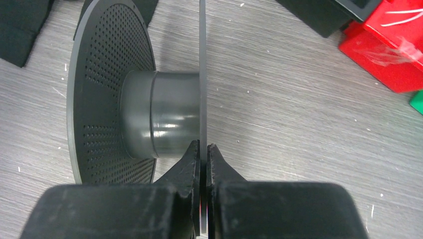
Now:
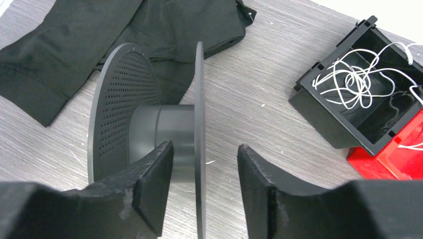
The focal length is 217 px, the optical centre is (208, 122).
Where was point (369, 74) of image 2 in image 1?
out of view
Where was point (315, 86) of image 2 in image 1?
out of view
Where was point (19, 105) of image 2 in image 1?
out of view
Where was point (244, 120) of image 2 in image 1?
[224, 24]
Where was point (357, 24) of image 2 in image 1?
out of view
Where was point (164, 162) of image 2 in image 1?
on the gripper
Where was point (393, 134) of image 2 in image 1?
out of view
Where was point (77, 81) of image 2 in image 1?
[38, 12]
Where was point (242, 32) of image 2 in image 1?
out of view
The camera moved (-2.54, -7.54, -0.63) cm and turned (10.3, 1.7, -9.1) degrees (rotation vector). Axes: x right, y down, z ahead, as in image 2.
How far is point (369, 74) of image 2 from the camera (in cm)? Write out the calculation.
Match in image 1: out of view, so can't triangulate
Depth by eye ≈ 34.3 cm
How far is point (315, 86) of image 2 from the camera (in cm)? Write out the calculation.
Match in image 1: out of view, so can't triangulate
Depth by eye ≈ 33.9 cm
